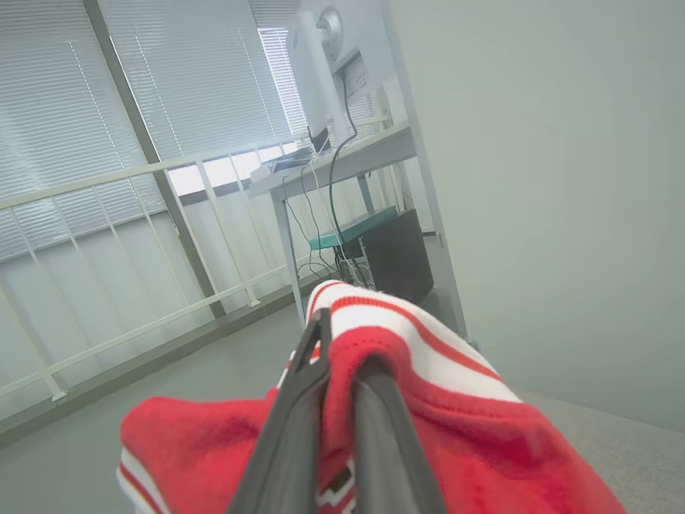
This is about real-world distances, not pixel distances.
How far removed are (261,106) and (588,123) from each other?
152.0 centimetres

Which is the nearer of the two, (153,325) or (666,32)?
(666,32)

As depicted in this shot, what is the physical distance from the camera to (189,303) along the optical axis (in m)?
1.604

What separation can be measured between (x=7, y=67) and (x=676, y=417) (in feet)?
6.626

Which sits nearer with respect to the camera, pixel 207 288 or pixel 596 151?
pixel 596 151

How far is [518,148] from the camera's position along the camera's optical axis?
0.550 metres

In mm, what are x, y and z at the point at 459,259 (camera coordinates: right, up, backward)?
(234, -5, -713)

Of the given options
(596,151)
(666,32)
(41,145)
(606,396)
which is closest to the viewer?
(666,32)

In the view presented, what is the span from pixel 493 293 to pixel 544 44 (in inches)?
16.35

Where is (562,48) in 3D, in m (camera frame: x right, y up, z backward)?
(0.291, 0.276, -0.460)

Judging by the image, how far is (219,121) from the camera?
158.3 cm

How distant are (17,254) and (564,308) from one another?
1.717 m

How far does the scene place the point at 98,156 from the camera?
1344 mm

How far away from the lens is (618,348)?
54.1cm

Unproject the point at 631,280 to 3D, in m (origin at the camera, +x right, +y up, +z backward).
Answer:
(0.409, -0.034, -0.498)

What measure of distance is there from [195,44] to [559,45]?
61.02 inches

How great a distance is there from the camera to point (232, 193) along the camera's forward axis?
1.677 meters

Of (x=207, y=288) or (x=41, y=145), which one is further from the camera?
(x=207, y=288)

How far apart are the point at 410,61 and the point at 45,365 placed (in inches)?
65.06

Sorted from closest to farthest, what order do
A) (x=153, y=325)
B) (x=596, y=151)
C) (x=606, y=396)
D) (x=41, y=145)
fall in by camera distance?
(x=596, y=151) → (x=606, y=396) → (x=41, y=145) → (x=153, y=325)

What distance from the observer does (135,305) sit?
147.6 centimetres

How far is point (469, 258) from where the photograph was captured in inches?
27.37

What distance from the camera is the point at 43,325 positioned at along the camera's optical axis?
130.5 centimetres
